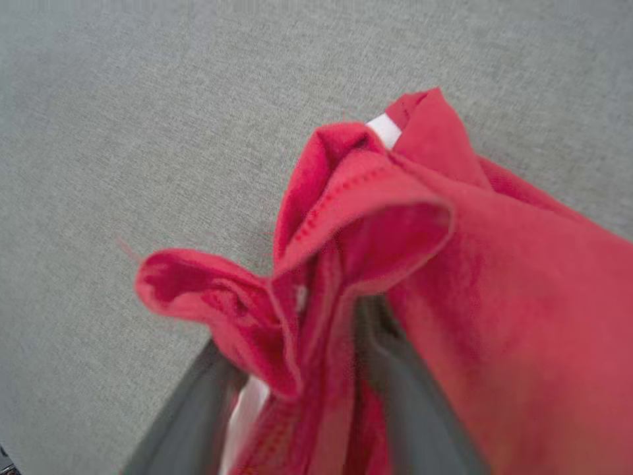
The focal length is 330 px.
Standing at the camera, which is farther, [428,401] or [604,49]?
[604,49]

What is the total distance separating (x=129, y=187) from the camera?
166 millimetres

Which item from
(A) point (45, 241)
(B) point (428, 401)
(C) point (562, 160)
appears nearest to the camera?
(B) point (428, 401)

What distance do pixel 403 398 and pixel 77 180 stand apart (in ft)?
0.657

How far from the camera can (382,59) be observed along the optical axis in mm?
152

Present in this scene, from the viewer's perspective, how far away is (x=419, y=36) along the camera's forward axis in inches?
5.97

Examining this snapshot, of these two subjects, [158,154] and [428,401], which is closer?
[428,401]

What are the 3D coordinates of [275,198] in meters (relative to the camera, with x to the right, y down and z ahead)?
(-0.019, -0.017, 0.145)

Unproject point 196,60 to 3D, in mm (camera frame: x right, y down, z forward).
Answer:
(-67, -99, 176)

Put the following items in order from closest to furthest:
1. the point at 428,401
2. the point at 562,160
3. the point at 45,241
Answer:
the point at 428,401, the point at 562,160, the point at 45,241

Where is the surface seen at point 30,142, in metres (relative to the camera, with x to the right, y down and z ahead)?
(-0.185, -0.062, 0.195)

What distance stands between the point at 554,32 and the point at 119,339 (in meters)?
0.247

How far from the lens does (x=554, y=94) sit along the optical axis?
0.439ft

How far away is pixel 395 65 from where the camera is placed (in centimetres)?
15.0

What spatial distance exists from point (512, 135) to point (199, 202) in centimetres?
13.9

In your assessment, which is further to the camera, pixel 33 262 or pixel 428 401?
pixel 33 262

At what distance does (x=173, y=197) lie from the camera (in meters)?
0.158

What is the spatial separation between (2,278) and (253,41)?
0.687ft

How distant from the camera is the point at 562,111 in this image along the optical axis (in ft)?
0.432

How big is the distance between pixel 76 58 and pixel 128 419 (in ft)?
0.738

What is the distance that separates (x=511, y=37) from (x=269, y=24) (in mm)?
118

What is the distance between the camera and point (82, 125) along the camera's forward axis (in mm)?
185

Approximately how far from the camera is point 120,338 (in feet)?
0.507
